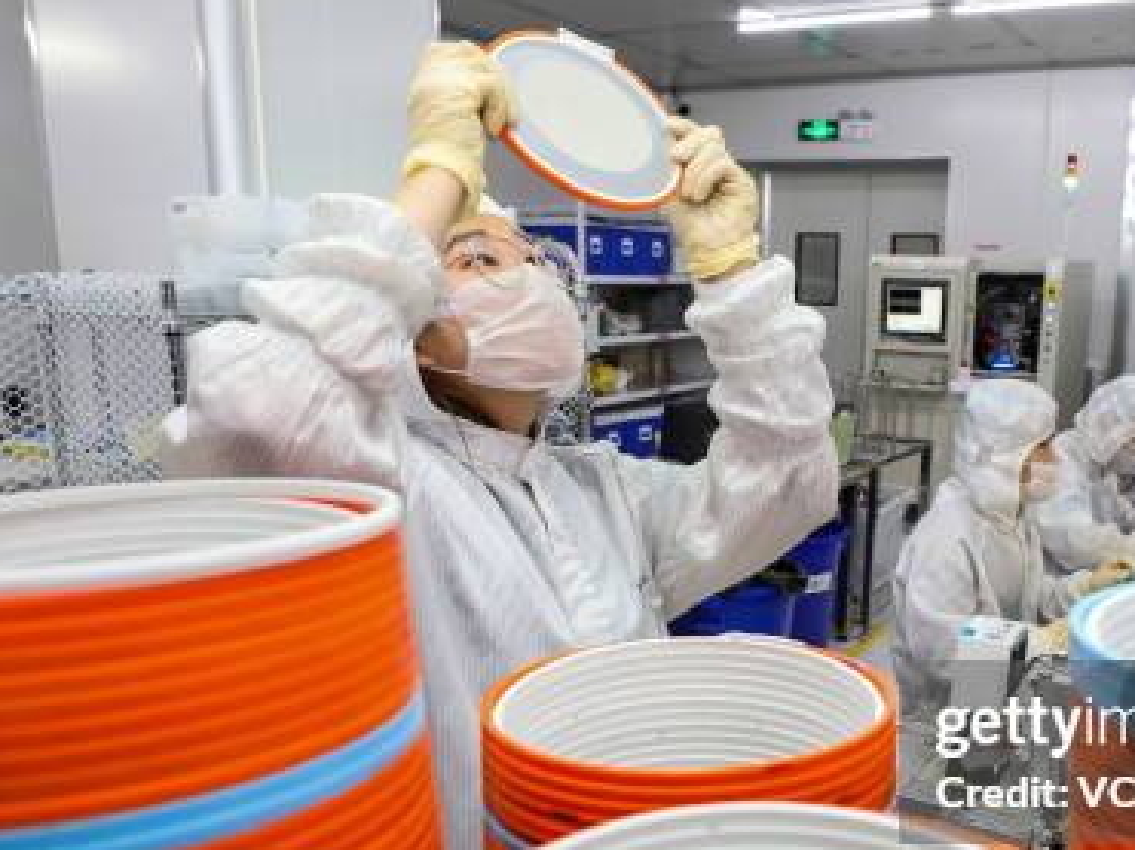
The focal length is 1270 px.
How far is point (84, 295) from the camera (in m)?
1.908
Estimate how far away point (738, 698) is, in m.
1.042
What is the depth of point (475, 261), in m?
1.601
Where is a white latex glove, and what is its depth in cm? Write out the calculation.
Location: (457, 114)
Edges: (460, 44), (460, 218)
Apparent size = 218 - 44 = 174 px
Actual size ≈ 18.3 cm
Distance = focal length * actual size / apparent size = 1270 * 18.3 / 174 = 133.6 cm
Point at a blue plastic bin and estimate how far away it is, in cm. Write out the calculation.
Location: (818, 582)
Edges: (809, 643), (830, 524)
Apparent size = sqrt((830 - 809)^2 + (643 - 524)^2) = 121 px
Actual size ≈ 31.5 cm
Distance = focal length * actual size / apparent size = 1270 * 31.5 / 121 = 330.6 cm
